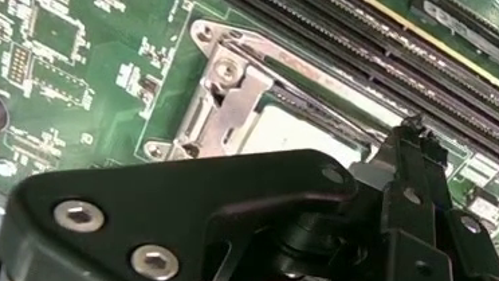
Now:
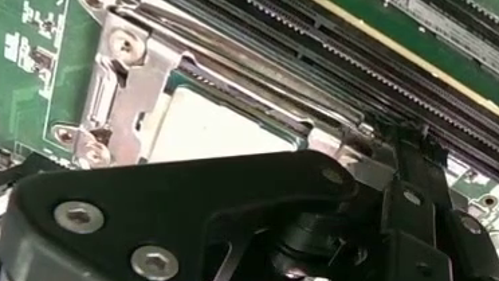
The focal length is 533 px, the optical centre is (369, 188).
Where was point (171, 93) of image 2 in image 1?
[259, 111]
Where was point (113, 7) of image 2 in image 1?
[220, 40]
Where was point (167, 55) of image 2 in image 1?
[262, 79]
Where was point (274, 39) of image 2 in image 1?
[350, 65]
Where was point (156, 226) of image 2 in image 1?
on the gripper
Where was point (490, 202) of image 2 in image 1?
out of view
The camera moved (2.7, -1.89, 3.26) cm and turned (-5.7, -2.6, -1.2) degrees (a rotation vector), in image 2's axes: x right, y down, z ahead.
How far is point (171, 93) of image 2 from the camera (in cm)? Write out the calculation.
Match in image 1: (259, 111)
Lens distortion: small
Without the rotation = (259, 111) rotated by (5.7, 2.6, 1.2) degrees = (284, 55)
Parallax in x = 284 − 171 = 113 px
Pixels from centre = 284 − 369 = -85 px
Depth = (focal length × move right − pixels from centre × move ahead) / parallax = (533 × 2.7 − (-85) × 3.26) / 113 = (1439.1 − (-277.1)) / 113 = 1716.2 / 113 = 15.2 cm
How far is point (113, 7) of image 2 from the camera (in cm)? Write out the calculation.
Match in image 1: (220, 40)
Lens distortion: small
Without the rotation = (220, 40) rotated by (5.7, 2.6, 1.2) degrees = (245, -20)
Parallax in x = 245 − 113 = 132 px
Pixels from centre = 245 − 369 = -124 px
Depth = (focal length × move right − pixels from centre × move ahead) / parallax = (533 × 2.7 − (-124) × 3.26) / 132 = (1439.1 − (-404.24)) / 132 = 1843.34 / 132 = 14.0 cm
